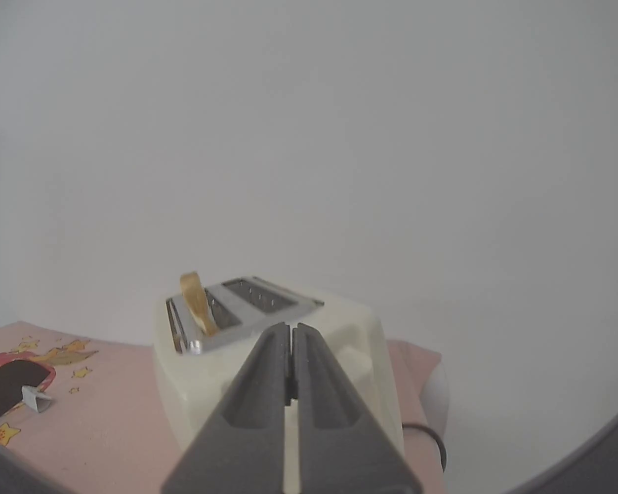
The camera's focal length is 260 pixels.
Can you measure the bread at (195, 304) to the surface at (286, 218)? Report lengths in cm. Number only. 24.6
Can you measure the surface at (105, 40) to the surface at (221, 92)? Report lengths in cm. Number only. 39.2
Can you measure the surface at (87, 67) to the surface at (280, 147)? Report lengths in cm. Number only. 55.8
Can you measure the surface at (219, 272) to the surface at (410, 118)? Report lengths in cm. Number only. 38.2
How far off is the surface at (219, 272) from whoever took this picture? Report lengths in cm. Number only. 41.3
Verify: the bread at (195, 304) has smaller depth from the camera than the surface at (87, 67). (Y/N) Y
